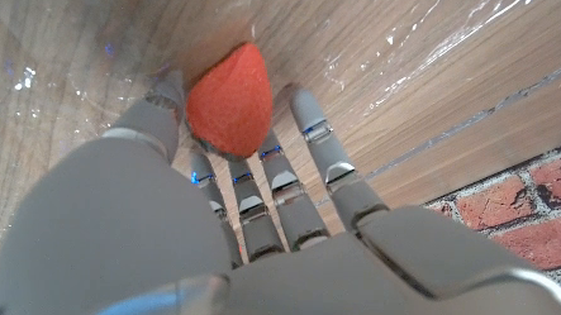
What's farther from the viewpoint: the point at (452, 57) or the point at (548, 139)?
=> The point at (548, 139)
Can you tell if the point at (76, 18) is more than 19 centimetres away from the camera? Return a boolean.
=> False
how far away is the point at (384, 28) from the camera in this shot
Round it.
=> About 16 centimetres
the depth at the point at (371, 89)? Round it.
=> About 20 centimetres
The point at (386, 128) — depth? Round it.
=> About 25 centimetres
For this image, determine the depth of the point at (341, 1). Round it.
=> About 14 centimetres
